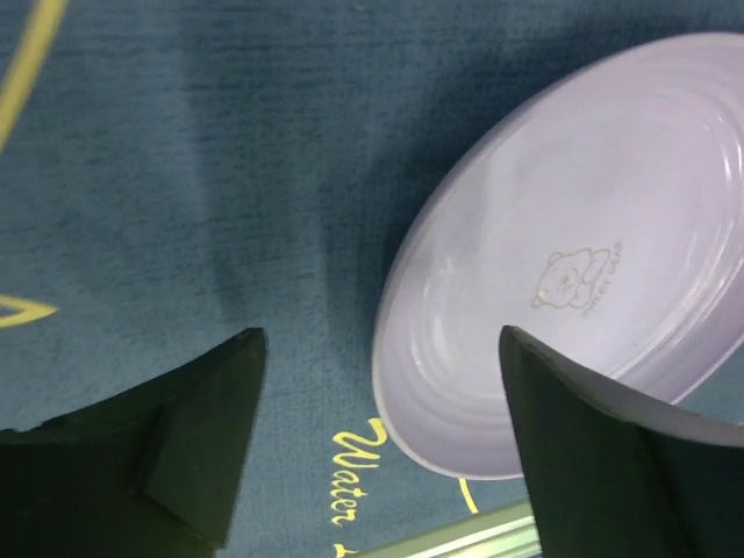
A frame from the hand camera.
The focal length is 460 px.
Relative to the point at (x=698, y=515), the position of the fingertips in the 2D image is higher.
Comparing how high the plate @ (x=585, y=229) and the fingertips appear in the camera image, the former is higher.
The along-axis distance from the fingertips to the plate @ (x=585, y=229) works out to 5.0 cm.
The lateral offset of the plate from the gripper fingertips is 8.1 cm to the right.
